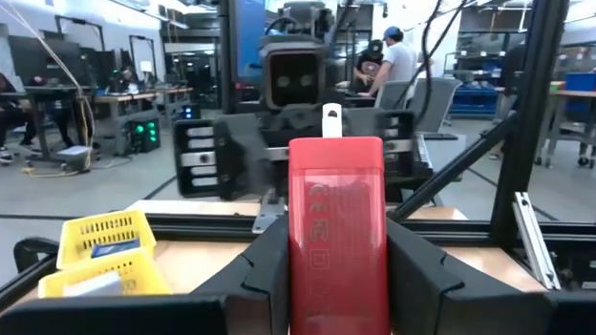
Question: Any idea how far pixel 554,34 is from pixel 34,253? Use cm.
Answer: 84.9 centimetres

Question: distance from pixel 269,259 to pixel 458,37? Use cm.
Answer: 593.7 centimetres

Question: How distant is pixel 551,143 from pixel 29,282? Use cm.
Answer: 506.4 centimetres

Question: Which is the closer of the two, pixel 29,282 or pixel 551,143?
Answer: pixel 29,282

